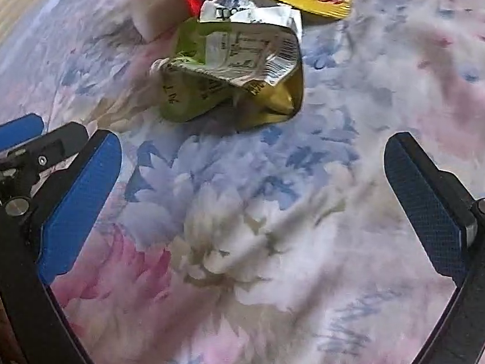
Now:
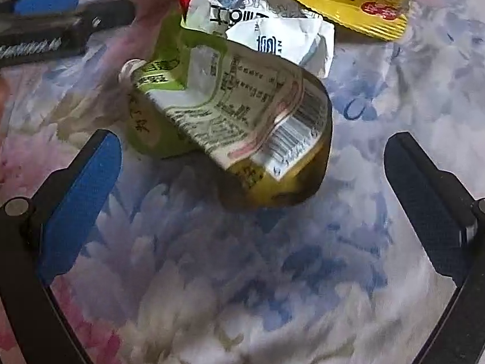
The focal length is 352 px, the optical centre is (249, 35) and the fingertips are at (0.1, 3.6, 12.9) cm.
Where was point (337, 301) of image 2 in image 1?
[327, 176]
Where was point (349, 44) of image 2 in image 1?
[312, 26]
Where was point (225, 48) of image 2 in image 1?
[230, 29]
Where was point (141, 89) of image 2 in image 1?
[174, 67]
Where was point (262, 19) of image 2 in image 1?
[251, 10]
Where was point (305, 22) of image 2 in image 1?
[280, 9]
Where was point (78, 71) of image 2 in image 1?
[107, 83]
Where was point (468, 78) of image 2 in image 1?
[395, 31]
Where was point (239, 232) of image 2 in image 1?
[253, 149]
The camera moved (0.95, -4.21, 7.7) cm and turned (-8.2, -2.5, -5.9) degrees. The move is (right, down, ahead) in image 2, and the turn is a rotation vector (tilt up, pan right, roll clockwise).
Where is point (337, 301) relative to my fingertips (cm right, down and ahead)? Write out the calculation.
Same point in image 1: (327, 176)
Lens distortion: too large to triangulate
Depth by eye ≈ 9.5 cm
Right of the camera ≈ 3.1 cm
Down from the camera ≈ 9.4 cm
Offset = (right, down, depth) - fingertips = (3.1, 9.4, 9.5) - (0.1, 3.6, 12.9) = (3.0, 5.8, -3.4) cm
Between the fingers? no
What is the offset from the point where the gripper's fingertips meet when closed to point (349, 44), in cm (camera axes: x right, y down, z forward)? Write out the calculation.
Same point in image 1: (312, 26)
Lens distortion: small
Without the rotation = (312, 26) rotated by (8.2, 2.5, 5.9) degrees = (332, -18)
Disparity in y = -18 - 44 = -62 px
Pixels from centre = -18 - 35 = -53 px
Depth = (focal length × move down - pixels from centre × move ahead) / disparity = (352 × (-4.21) - (-53) × 7.7) / (-62) = (-1481.92 - (-408.1)) / (-62) = -1073.82 / (-62) = 17.3 cm
Right of the camera = (x - centre x) × depth / focal length = (349 - 249) × 17.3 / 352 = 4.9 cm
Down from the camera = (y - centre y) × depth / focal length = (44 - 35) × 17.3 / 352 = 0.4 cm
Offset = (right, down, depth) - fingertips = (4.9, 0.4, 17.3) - (0.1, 3.6, 12.9) = (4.8, -3.2, 4.4) cm
Between the fingers? no
